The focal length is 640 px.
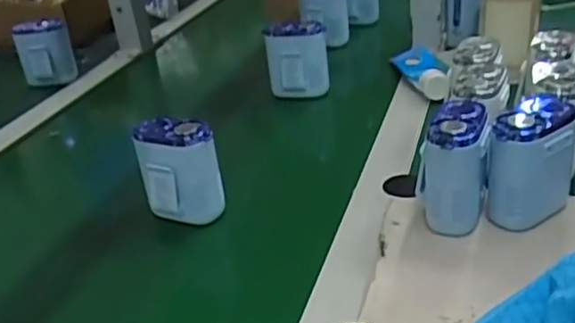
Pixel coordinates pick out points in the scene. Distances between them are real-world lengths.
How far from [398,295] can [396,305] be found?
0.036 feet

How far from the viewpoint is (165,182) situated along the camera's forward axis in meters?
0.525

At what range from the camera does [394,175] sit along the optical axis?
1.884ft

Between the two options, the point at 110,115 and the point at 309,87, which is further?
the point at 110,115

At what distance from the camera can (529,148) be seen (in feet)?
1.450

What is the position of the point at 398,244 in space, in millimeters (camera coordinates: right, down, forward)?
(81, 60, 469)

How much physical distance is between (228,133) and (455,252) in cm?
72.2

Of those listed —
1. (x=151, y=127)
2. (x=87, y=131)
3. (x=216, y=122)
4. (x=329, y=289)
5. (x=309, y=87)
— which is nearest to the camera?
(x=329, y=289)

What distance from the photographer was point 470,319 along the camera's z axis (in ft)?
1.305

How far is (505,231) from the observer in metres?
0.478

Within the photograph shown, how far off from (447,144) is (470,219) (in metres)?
0.064

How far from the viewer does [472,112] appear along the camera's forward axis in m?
0.473

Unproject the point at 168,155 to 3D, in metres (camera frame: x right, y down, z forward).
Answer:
(-0.095, -0.005, 0.512)

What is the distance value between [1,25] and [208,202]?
75.0cm

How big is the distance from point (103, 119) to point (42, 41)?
0.546 feet

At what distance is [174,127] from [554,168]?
29.6cm

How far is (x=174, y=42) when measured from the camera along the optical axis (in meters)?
1.289

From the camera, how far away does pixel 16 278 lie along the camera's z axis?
100.4 cm

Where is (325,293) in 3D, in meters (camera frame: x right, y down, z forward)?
(0.025, 0.085, 0.416)

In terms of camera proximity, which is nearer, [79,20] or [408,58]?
[408,58]

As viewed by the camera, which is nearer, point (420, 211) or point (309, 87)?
point (420, 211)

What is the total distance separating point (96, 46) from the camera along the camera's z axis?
121.5 centimetres

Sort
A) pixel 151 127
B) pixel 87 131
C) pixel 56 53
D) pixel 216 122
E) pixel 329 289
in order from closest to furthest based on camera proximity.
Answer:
pixel 329 289 → pixel 151 127 → pixel 56 53 → pixel 87 131 → pixel 216 122
